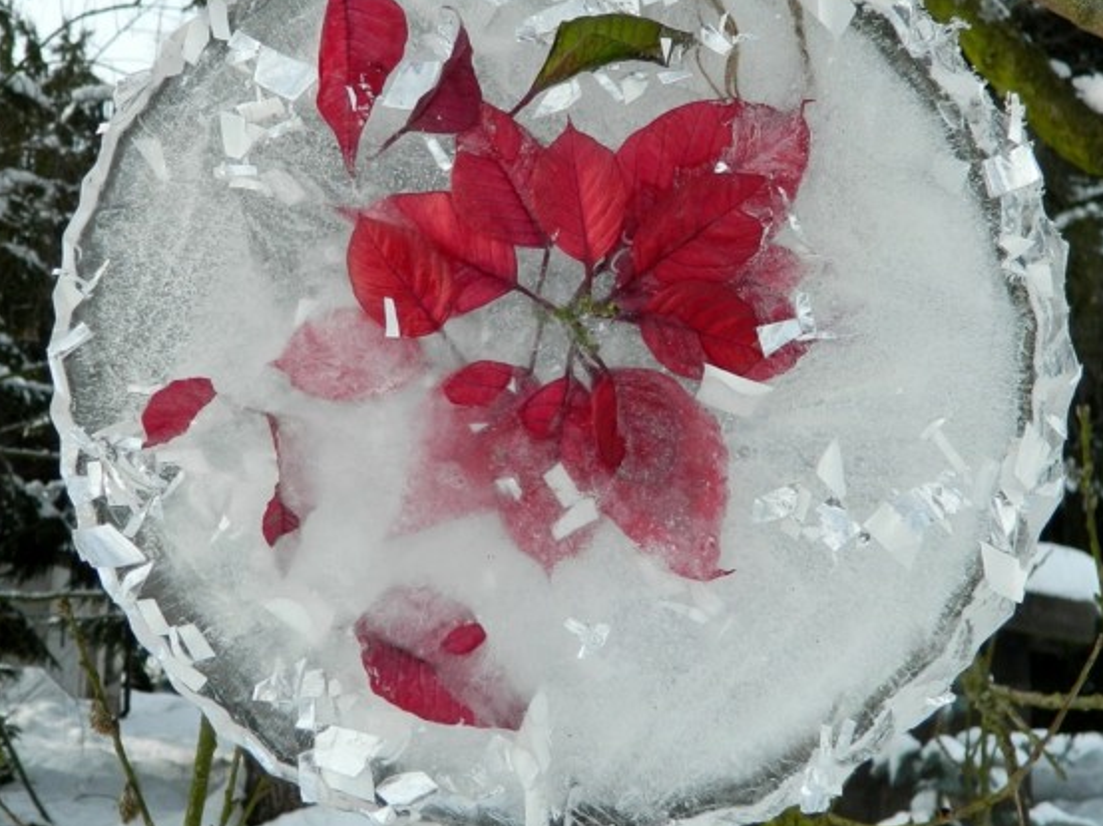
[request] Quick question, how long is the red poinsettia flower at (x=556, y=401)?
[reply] My estimate is 7.3 inches.
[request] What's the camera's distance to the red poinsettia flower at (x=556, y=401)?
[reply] It's about 22.8 inches away.
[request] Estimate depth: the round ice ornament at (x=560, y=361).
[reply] 23.0 inches.
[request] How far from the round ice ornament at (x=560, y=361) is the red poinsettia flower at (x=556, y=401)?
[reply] approx 0.5 inches
